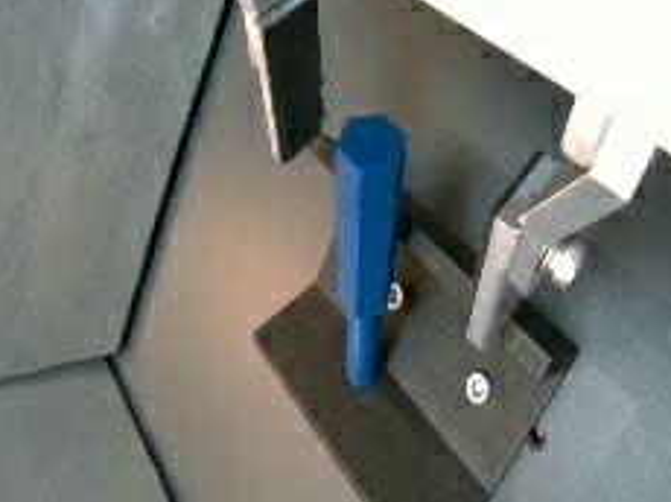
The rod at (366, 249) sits 6.1 in from the camera.
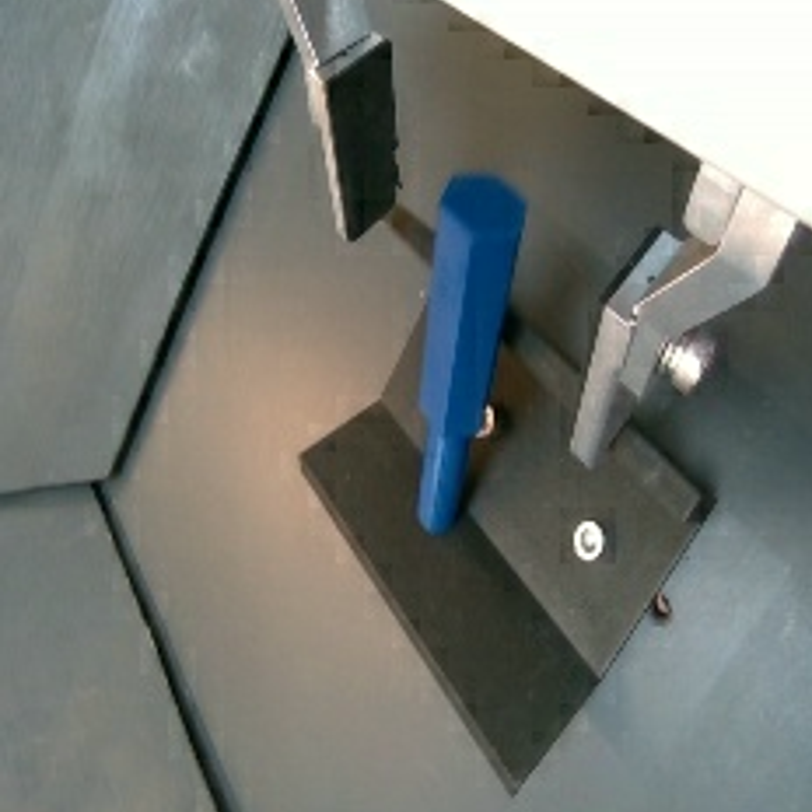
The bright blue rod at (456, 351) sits 5.7 in from the camera.
